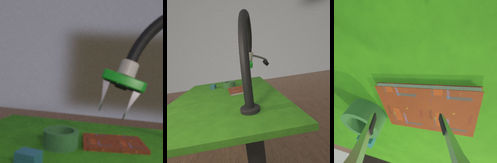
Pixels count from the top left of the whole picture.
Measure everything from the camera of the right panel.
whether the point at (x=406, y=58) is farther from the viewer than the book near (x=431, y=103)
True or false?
False.

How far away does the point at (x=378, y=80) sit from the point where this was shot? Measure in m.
0.25 metres.

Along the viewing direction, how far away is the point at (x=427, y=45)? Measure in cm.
18 centimetres.

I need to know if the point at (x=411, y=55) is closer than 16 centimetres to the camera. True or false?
False.

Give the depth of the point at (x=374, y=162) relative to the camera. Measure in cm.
147 centimetres.

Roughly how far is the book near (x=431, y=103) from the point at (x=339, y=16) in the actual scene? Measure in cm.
21 centimetres.

